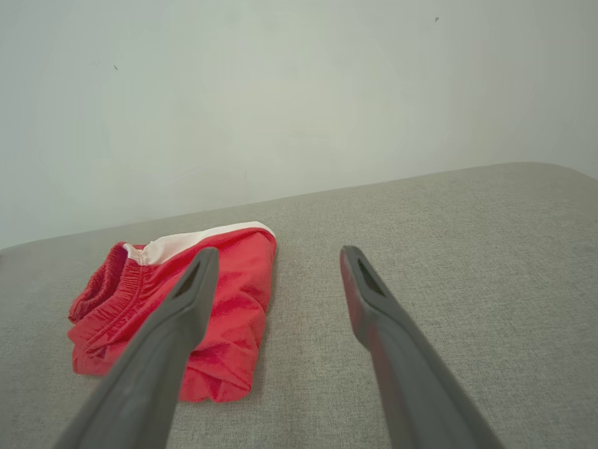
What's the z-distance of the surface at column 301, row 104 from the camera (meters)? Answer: 0.581
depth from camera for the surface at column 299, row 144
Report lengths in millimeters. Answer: 611
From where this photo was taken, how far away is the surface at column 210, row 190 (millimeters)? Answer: 665
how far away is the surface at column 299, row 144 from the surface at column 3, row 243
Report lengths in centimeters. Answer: 82.5
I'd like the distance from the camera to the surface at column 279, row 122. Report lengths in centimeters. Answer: 59.7
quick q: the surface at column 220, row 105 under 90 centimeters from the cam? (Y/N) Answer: Y
